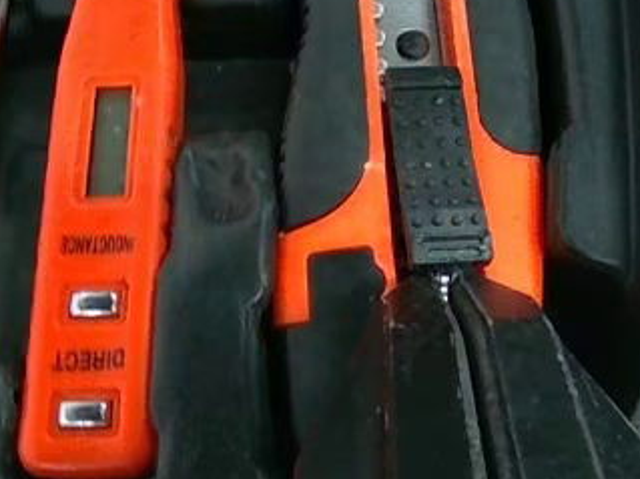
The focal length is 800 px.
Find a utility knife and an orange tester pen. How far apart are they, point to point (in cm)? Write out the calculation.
Utility knife: at (416, 17), depth ≈ 11.5 cm
Orange tester pen: at (101, 177), depth ≈ 10.5 cm
Gap across the image ≈ 4.9 cm
Depth gap = 11.5 - 10.5 = 1.0 cm
Distance = √(gap across the image² + depth gap²) = √(4.9² + 1.0²) = 5.0 cm
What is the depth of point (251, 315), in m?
0.099
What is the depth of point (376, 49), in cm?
11.1
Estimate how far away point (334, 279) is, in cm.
10.2
